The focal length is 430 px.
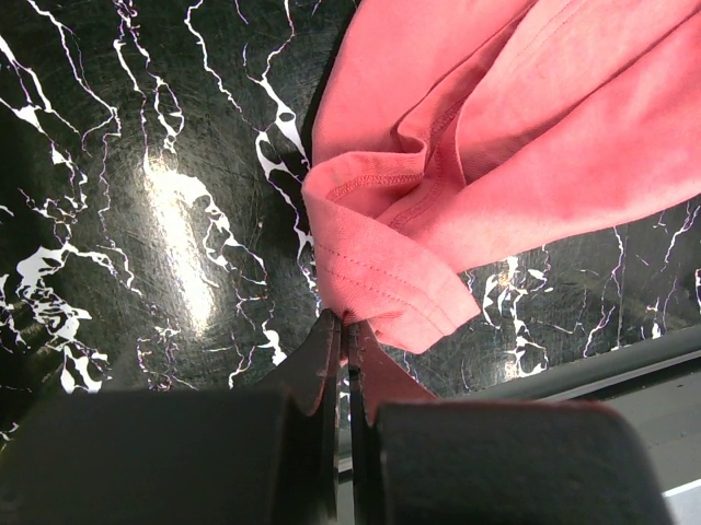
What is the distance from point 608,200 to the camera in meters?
0.23

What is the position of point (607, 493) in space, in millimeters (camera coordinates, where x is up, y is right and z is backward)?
(-16, 18, -30)

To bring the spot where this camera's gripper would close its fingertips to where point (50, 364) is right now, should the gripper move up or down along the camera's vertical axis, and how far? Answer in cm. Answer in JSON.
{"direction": "down", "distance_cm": 3.4}

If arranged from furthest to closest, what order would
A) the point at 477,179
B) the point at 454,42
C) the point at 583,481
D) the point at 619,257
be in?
the point at 619,257 > the point at 477,179 > the point at 454,42 > the point at 583,481

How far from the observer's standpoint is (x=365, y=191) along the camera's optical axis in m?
0.22

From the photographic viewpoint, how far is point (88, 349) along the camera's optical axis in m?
0.23

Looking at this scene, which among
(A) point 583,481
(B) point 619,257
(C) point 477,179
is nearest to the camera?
(A) point 583,481

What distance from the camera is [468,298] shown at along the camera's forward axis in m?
0.16

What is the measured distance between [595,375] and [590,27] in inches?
9.41

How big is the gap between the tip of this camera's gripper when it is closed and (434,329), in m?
0.03

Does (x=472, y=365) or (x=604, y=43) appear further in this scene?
(x=472, y=365)

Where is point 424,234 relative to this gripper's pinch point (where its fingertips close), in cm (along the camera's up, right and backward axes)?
(3.5, 3.8, -6.3)

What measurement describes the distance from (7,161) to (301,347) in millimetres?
185

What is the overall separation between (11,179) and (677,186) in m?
0.33

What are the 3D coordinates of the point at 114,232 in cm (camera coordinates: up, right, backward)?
(1.7, -12.0, -21.5)

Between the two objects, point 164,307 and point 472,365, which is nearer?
point 164,307

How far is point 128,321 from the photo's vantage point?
0.23 m

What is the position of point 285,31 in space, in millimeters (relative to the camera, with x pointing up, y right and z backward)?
(113, -32, -204)

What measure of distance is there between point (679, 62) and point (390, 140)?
16.7 cm

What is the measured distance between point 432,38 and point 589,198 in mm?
118

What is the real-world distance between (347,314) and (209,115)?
133mm

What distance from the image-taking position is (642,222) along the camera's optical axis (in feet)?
0.93

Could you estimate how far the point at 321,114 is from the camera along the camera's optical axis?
208mm

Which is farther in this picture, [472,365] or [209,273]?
[472,365]

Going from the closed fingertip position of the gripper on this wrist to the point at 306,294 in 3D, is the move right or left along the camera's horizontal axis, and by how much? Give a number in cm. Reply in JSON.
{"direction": "left", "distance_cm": 2.5}

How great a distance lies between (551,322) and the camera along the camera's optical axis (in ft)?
0.96

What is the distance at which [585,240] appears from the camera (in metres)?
0.28
